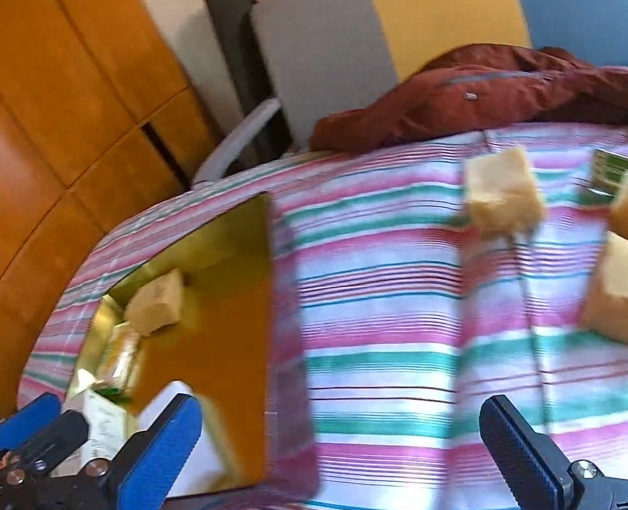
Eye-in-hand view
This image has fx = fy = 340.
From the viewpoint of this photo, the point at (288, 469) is 13.6 cm away.
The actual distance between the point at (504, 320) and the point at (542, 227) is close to 9.1 cm.
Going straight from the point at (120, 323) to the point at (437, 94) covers 46.1 cm.
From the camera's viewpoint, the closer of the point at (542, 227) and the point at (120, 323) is the point at (542, 227).
